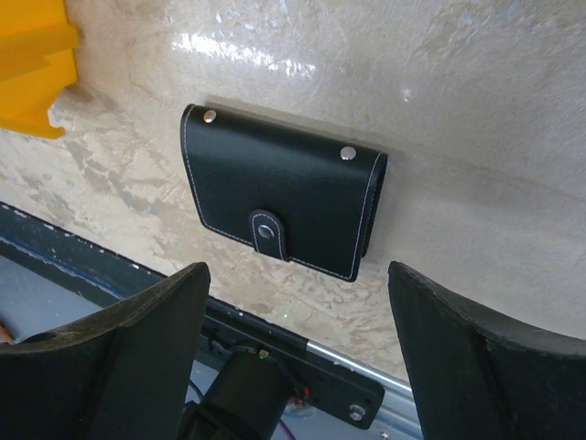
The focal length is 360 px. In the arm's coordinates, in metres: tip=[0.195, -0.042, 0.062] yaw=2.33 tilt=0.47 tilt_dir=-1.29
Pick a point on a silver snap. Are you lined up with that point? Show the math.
Silver snap: pixel (349, 151)
Going straight down, the gripper lands at: (328, 219)
Error right in the image ≈ 0.005 m
Error up in the image ≈ 0.035 m
Image right, in the arm's axes = (cos(yaw), sin(yaw)) = (cos(2.33), sin(2.33)) = (-0.688, 0.725)
Image up, in the arm's axes = (-sin(yaw), cos(yaw)) = (-0.725, -0.688)
Move = error right × image right + error up × image up = 0.005 × (-0.688, 0.725) + 0.035 × (-0.725, -0.688) = (-0.029, -0.020) m
New position = tip + move = (0.195, -0.042) + (-0.029, -0.020) = (0.166, -0.062) m
Distance to move = √((-0.029)² + (-0.020)²) = 0.035 m
Lined up (within 0.02 m)? 0.035 ≥ 0.02, so no
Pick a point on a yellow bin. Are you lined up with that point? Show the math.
Yellow bin: pixel (39, 40)
Going straight down, the gripper lands at: (328, 219)
Error right in the image ≈ -0.152 m
Error up in the image ≈ 0.070 m
Image right, in the arm's axes = (cos(yaw), sin(yaw)) = (cos(2.33), sin(2.33)) = (-0.688, 0.725)
Image up, in the arm's axes = (-sin(yaw), cos(yaw)) = (-0.725, -0.688)
Move = error right × image right + error up × image up = -0.152 × (-0.688, 0.725) + 0.070 × (-0.725, -0.688) = (0.054, -0.158) m
New position = tip + move = (0.195, -0.042) + (0.054, -0.158) = (0.249, -0.200) m
Distance to move = √(0.054² + (-0.158)²) = 0.167 m
Lined up (within 0.02 m)? 0.167 ≥ 0.02, so no
